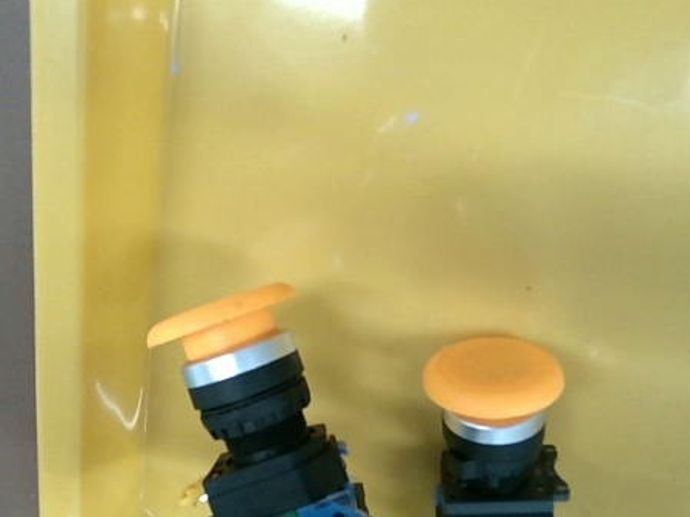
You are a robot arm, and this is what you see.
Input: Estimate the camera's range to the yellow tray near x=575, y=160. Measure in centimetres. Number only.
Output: 16.6
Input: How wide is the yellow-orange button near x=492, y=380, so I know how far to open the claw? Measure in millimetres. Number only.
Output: 39
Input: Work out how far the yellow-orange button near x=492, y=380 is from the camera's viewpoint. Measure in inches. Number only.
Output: 6.6
